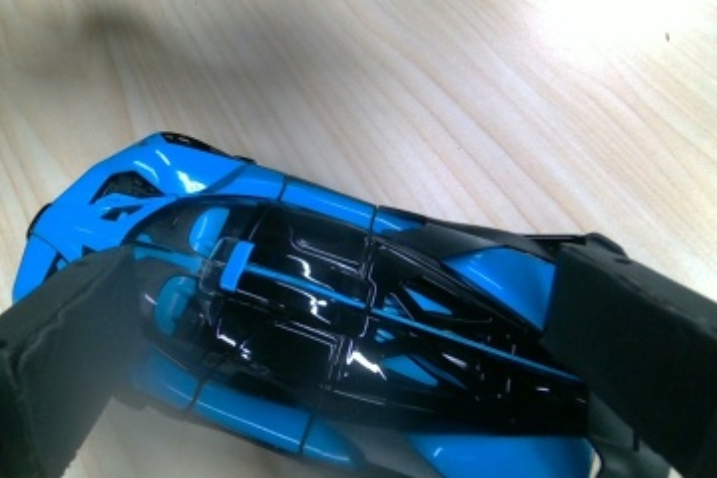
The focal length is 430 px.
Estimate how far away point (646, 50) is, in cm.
17.0
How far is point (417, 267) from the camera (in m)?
0.10
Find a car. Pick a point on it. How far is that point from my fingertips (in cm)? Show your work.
Where the fingertips would meet: at (337, 271), depth ≈ 11.2 cm
Car: at (343, 313), depth ≈ 9.0 cm
Ahead = object depth - fingertip depth = 9.0 - 11.2 = -2.2 cm
Right of the fingertips ≈ -0.1 cm
Down from the fingertips ≈ 0.7 cm
Total distance = sqrt(ahead^2 + right^2 + down^2) = sqrt((-2.2)^2 + (-0.1)^2 + 0.7^2) = 2.3 cm
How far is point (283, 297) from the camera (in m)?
0.09
